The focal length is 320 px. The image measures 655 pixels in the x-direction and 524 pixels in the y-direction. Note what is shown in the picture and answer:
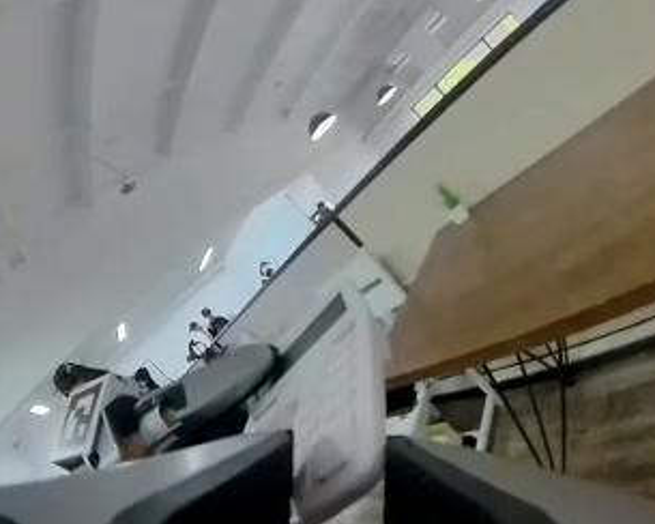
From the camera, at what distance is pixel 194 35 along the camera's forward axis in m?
3.208

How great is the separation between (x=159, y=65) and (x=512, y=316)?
4.253 m

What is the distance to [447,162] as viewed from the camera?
0.847 meters

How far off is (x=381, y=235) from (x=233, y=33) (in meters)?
3.986

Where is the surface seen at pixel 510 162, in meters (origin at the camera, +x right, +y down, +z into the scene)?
(0.472, -0.263, 0.755)

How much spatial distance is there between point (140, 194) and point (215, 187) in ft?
4.066

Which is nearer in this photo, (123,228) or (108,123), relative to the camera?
(108,123)

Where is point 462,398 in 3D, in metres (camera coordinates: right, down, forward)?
(0.626, 0.634, 1.361)

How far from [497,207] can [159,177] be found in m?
4.810

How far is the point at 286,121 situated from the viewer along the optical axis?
5.572 metres

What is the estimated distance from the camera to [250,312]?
185.0 centimetres

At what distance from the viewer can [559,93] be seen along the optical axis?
0.605 m

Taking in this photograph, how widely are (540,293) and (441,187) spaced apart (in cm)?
53.3

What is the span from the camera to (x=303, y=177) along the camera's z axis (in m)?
6.472

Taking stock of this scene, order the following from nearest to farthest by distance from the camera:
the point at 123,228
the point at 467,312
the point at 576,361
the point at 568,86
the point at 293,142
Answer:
the point at 467,312
the point at 568,86
the point at 576,361
the point at 123,228
the point at 293,142

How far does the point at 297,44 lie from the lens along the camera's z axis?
14.255 ft

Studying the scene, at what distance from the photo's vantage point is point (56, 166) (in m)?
3.052

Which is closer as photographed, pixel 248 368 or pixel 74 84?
pixel 248 368

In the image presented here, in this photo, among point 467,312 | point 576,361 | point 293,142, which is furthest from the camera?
point 293,142

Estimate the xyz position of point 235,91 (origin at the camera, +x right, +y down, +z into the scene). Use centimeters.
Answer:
(-136.9, -251.5, 440.9)

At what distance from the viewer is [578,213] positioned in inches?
16.46

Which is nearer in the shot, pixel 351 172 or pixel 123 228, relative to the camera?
pixel 123 228

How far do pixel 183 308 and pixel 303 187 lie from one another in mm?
3357
